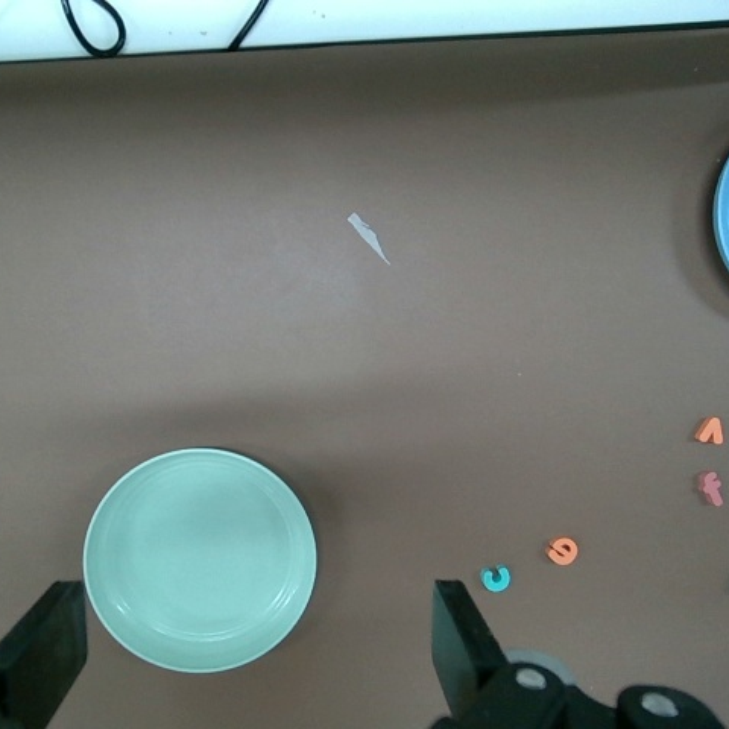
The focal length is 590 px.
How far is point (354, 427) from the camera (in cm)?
52.4
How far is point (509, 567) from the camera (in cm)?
54.1
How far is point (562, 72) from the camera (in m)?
0.509
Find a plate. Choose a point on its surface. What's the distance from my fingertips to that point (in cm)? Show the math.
Where the fingertips would meet: at (260, 593), depth ≈ 16.4 cm
Plate: at (199, 547), depth ≈ 52.0 cm
Ahead = object depth − fingertip depth = 52.0 − 16.4 = 35.6 cm
Right of the fingertips ≈ -7.7 cm
Down from the fingertips ≈ 9.4 cm
Total distance = √(ahead² + right² + down²) = √(35.6² + (-7.7)² + 9.4²) = 37.6 cm
